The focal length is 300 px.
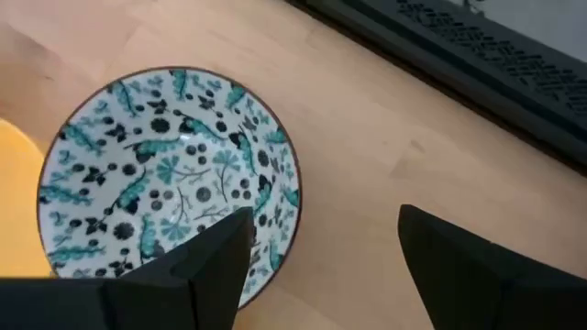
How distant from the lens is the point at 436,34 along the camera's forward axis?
189 mm

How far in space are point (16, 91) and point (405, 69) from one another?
26.2 cm

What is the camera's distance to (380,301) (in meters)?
0.180

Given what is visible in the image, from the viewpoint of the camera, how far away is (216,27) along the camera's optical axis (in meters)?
0.200

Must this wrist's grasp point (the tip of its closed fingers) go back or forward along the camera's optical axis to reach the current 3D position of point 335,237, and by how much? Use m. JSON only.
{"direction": "forward", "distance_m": 0.075}

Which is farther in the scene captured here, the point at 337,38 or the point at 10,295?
the point at 337,38

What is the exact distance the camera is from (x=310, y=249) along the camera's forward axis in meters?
0.184

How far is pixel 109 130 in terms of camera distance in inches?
5.87

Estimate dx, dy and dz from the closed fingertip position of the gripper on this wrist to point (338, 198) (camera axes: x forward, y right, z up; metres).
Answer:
(0.078, 0.017, -0.001)

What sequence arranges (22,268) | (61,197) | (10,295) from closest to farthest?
(10,295) < (61,197) < (22,268)

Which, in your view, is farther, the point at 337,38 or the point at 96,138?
the point at 337,38

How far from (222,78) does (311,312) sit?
0.144 metres

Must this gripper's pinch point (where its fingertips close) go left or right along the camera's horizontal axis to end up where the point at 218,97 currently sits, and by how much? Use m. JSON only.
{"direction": "left", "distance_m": 0.048}

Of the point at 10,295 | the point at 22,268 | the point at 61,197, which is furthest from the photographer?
the point at 22,268

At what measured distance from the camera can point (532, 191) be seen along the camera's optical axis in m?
0.183

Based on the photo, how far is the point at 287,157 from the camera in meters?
0.136

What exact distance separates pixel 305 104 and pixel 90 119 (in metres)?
0.119

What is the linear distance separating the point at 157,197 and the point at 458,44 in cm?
21.1

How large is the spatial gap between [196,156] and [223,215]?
0.128ft

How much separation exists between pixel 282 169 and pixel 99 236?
0.334 feet

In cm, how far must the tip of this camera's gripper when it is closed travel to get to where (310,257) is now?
8.4

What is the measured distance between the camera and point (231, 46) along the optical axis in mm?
198

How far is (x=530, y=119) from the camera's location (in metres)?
0.174

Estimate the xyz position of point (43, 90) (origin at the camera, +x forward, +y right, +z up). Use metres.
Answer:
(0.199, -0.171, 0.052)

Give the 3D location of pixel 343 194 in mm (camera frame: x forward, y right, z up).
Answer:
(187, 31, -17)

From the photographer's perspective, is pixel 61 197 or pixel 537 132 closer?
pixel 61 197

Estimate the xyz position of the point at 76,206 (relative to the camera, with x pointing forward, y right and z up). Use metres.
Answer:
(0.145, -0.108, -0.020)
